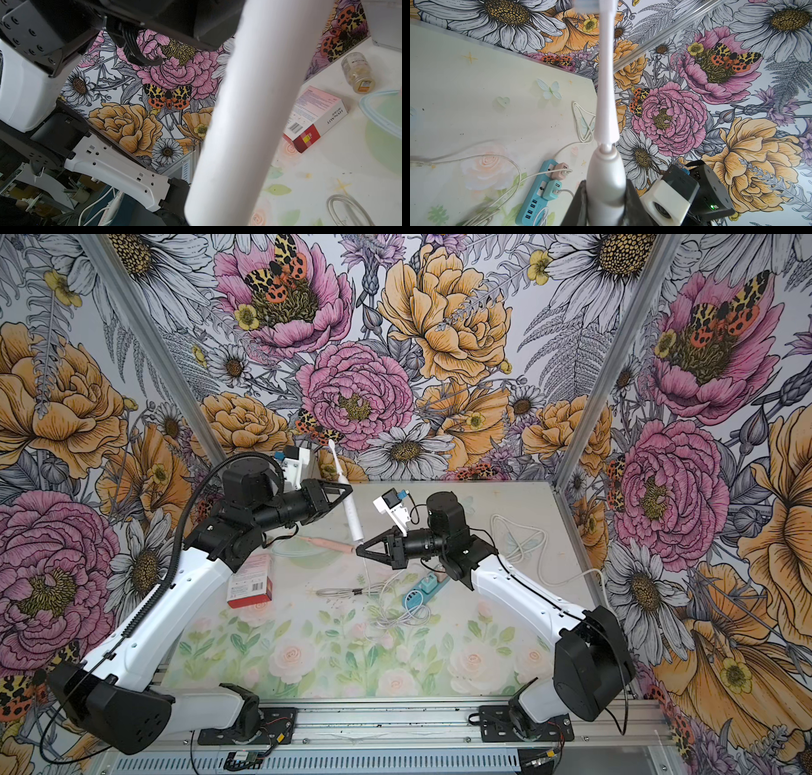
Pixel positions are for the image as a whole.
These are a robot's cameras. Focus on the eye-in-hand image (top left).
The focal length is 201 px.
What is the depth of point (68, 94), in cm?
62.2
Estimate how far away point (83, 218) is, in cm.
82.3
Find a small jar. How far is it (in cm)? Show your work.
Position in the image: (357, 73)
Edges: (351, 53), (365, 93)
Apparent size = √((365 − 351)² + (93 − 53)²) = 42 px
True size ≈ 9.6 cm
Depth = focal length × true size / apparent size = 201 × 9.6 / 42 = 45.9 cm
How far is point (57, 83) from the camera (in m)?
0.24
